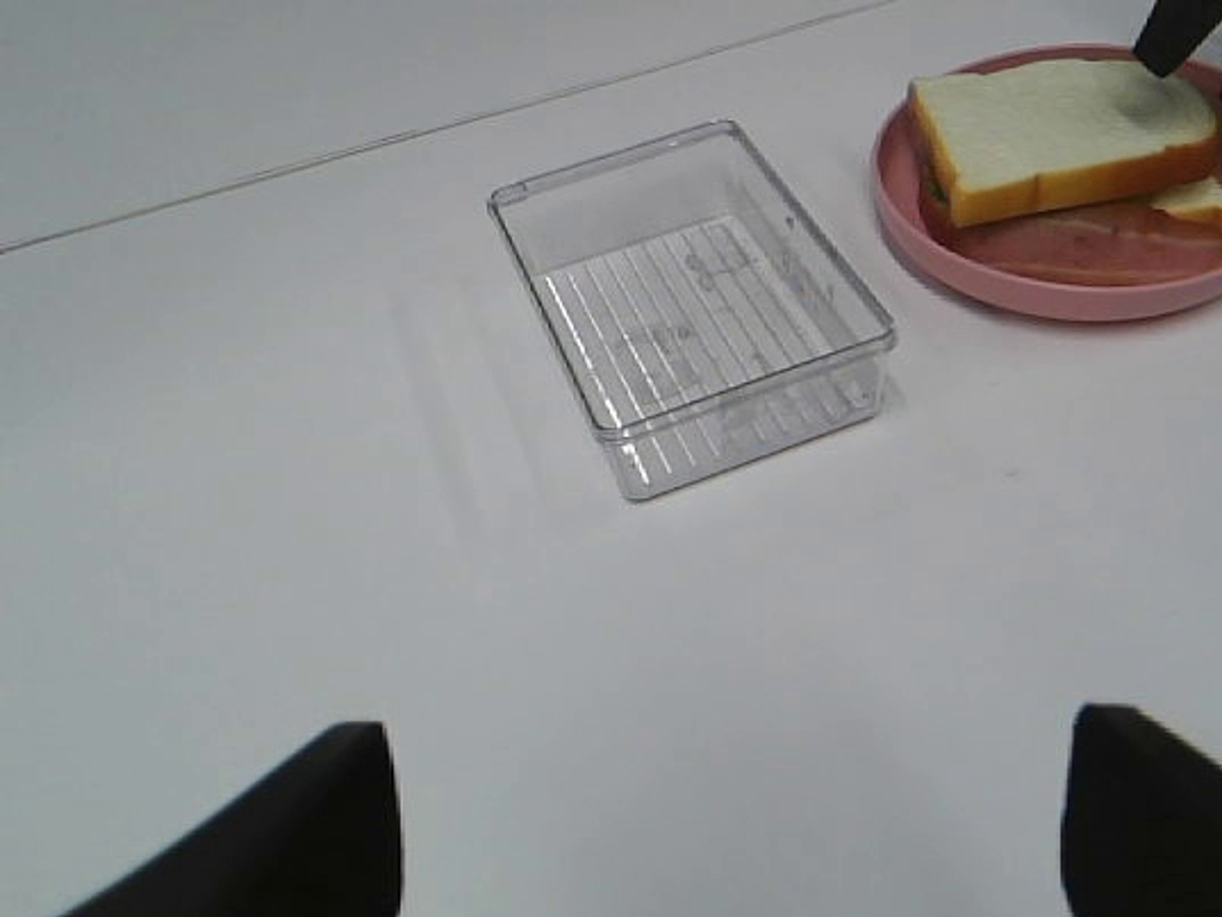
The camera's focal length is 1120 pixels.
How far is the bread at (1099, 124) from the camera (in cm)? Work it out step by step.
Actual size ~ 13.3 cm
Opposite edges: (928, 154), (1208, 105)
Size in pixels = sqrt((1208 - 928)**2 + (154 - 105)**2) = 284 px
Depth = focal length * actual size / size in pixels = 1120 * 13.3 / 284 = 52.5 cm
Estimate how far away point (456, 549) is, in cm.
47.0
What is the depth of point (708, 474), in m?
0.48
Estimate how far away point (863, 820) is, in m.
0.38
